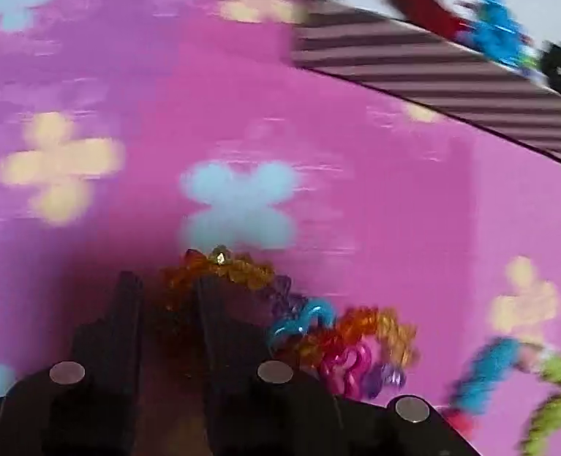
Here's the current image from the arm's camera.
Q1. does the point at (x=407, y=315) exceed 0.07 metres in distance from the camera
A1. Yes

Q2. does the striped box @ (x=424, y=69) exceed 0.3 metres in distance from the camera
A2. No

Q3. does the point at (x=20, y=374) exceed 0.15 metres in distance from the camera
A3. No

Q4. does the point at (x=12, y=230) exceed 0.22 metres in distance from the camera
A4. No

